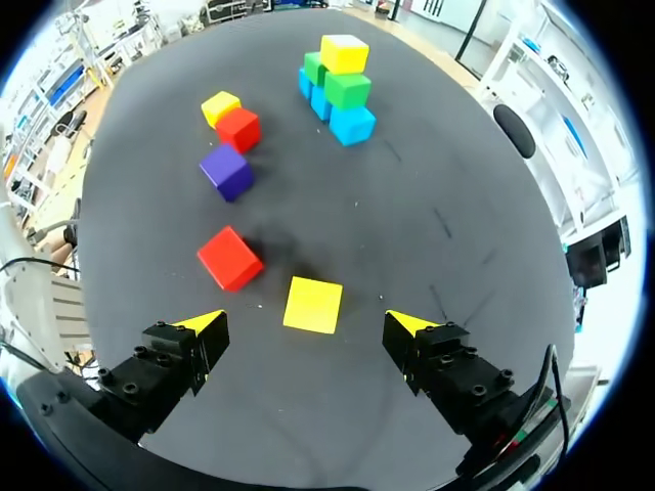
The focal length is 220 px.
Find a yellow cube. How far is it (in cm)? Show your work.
Location: (312, 304)
Endpoints: (288, 301), (338, 310)
Span in pixels = √((338 - 288)² + (310 - 301)²) = 51 px
Actual span ≈ 3.0 cm
Distance = focal length × actual span / span in pixels = 220 × 3.0 / 51 = 12.9 cm
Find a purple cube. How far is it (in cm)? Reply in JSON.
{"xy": [226, 168], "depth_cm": 14.5}
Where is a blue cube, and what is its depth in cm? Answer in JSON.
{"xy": [351, 125], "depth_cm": 16.7}
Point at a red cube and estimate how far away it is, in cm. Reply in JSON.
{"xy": [226, 256], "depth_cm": 12.6}
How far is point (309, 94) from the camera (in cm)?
20.5
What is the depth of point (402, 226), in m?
0.17
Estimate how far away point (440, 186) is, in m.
0.19
